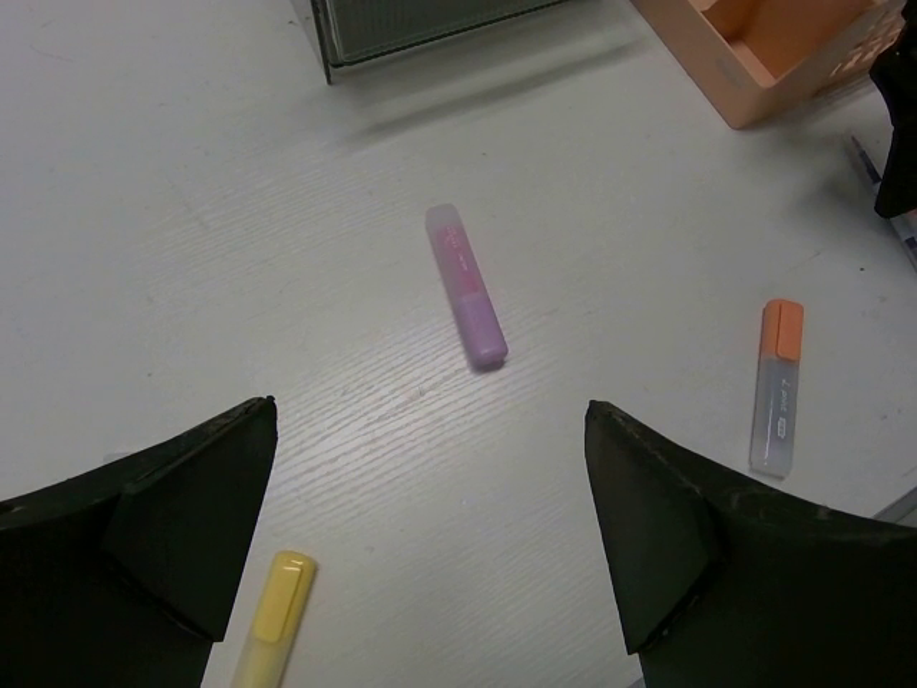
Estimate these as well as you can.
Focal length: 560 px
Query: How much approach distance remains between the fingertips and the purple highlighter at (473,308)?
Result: 16.6cm
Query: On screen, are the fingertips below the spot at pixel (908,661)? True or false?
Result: false
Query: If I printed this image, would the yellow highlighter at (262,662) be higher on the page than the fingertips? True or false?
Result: false
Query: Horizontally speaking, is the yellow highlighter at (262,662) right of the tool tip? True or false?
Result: false
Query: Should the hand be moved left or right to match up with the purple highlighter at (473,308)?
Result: right
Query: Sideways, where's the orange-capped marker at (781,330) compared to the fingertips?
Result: right by 22.1cm
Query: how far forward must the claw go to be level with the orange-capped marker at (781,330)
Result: 15.9cm
